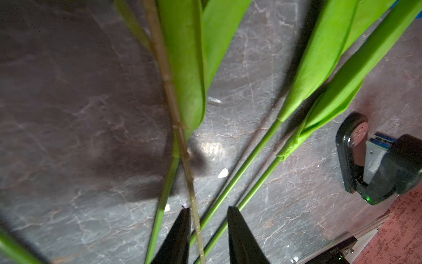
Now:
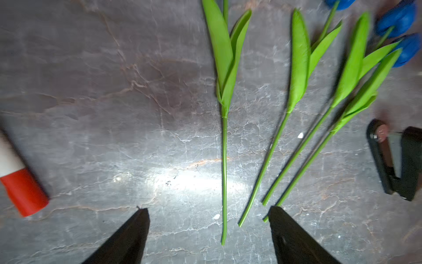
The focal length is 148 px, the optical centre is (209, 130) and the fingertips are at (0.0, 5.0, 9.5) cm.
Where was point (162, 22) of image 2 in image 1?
out of view
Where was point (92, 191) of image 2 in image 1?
out of view
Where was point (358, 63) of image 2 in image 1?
[347, 16]
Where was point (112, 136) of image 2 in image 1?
out of view
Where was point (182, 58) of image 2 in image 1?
out of view
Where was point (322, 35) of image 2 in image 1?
out of view
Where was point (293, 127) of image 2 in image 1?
[203, 167]
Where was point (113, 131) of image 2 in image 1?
out of view
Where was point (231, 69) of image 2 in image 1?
out of view
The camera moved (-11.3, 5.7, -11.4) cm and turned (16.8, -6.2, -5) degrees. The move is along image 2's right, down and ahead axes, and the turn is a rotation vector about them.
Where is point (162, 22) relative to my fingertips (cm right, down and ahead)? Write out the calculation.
Same point in image 1: out of view, so can't triangulate
Estimated depth ≈ 14.6 cm
Right of the camera ≈ -4.6 cm
Down from the camera ≈ -10.0 cm
From the fingertips = (right, down, depth) - fingertips = (-4.6, -10.0, 14.6) - (0.0, 5.0, 9.5) = (-4.6, -15.0, 5.1) cm
Between the fingers? no
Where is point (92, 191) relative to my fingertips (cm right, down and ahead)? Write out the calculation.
Same point in image 1: out of view, so can't triangulate
Estimated depth ≈ 15.5 cm
Right of the camera ≈ -12.2 cm
Down from the camera ≈ 6.0 cm
From the fingertips = (right, down, depth) - fingertips = (-12.2, 6.0, 15.5) - (0.0, 5.0, 9.5) = (-12.2, 1.0, 6.0) cm
Between the fingers? no
